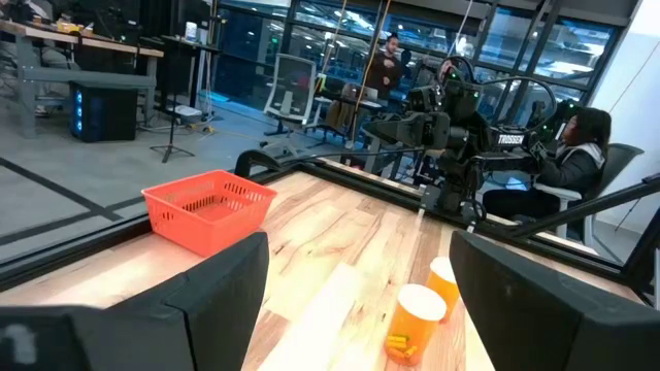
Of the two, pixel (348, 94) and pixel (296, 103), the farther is pixel (348, 94).
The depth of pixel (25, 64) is 247cm.
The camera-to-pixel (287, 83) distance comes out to 264cm.
